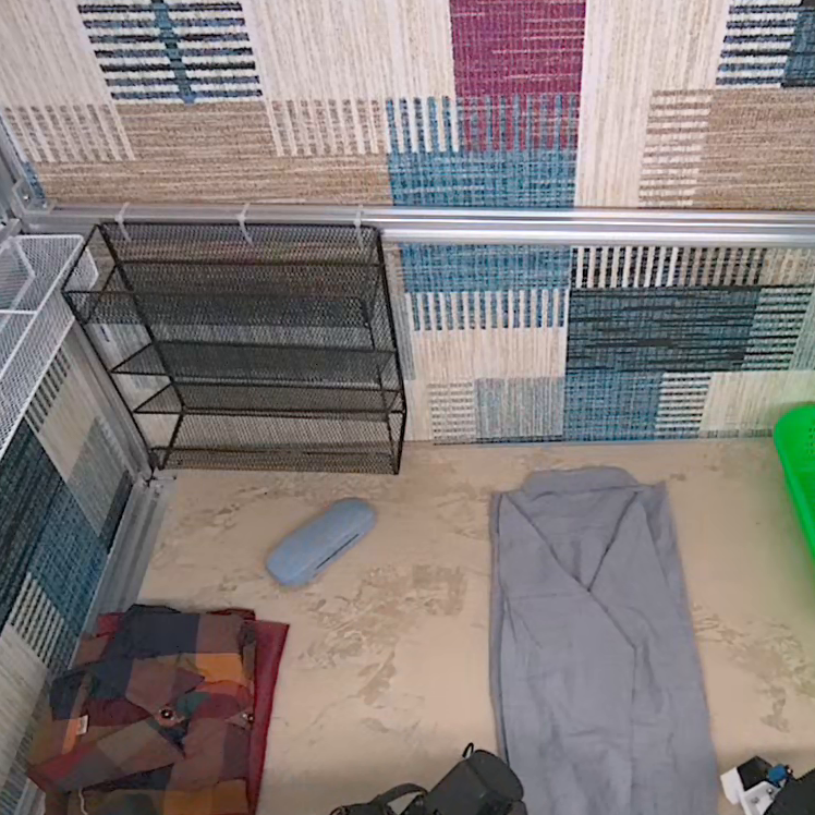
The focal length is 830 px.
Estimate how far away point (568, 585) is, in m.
1.053
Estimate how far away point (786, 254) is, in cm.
104.9
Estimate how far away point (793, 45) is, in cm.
84.3
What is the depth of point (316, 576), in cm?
108.5
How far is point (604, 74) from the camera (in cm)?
85.9
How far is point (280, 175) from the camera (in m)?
0.941
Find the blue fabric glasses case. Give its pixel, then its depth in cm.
(341, 525), 111.3 cm
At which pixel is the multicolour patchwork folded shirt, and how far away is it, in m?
(88, 704), 0.919 m
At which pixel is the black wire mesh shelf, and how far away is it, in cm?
(234, 349), 113.8 cm
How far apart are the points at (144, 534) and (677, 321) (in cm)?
79.8
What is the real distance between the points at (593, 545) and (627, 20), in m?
0.596
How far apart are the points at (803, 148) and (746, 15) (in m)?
0.169
